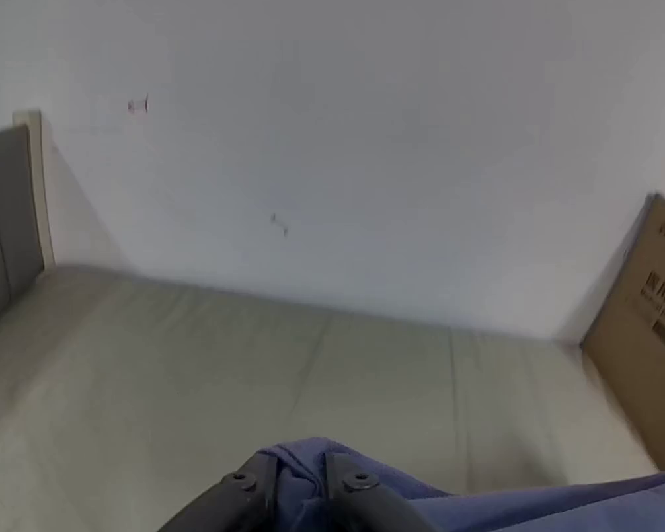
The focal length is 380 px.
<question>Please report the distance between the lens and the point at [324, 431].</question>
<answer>~0.530 metres</answer>
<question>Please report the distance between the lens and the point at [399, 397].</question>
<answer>~0.628 metres</answer>
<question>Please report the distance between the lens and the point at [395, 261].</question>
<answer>~0.850 metres</answer>
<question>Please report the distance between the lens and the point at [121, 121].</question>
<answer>~0.685 metres</answer>
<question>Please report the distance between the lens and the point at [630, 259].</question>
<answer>~0.823 metres</answer>
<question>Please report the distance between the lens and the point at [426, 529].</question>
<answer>~0.065 metres</answer>
